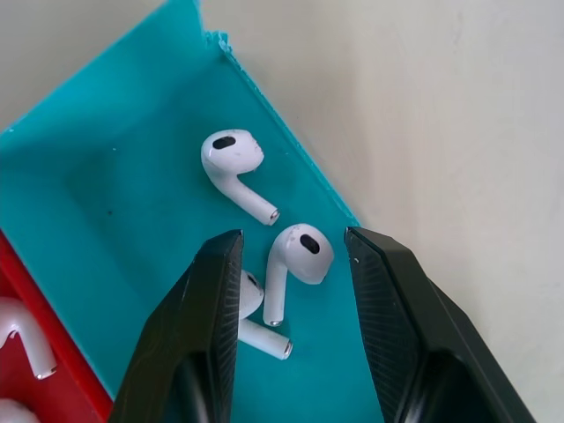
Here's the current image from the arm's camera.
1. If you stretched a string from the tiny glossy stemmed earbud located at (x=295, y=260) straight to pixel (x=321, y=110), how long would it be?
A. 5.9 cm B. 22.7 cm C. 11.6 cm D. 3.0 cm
A. 5.9 cm
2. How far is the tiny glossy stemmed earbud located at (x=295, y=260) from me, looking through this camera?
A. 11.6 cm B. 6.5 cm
A. 11.6 cm
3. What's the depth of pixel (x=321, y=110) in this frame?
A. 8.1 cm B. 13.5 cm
B. 13.5 cm
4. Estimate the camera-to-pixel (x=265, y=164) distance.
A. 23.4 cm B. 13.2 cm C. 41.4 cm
B. 13.2 cm
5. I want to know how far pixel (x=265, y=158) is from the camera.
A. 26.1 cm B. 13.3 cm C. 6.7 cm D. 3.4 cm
B. 13.3 cm
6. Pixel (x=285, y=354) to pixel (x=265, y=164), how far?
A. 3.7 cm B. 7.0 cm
B. 7.0 cm
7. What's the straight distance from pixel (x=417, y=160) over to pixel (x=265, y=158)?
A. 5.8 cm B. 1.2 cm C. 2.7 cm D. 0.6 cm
A. 5.8 cm
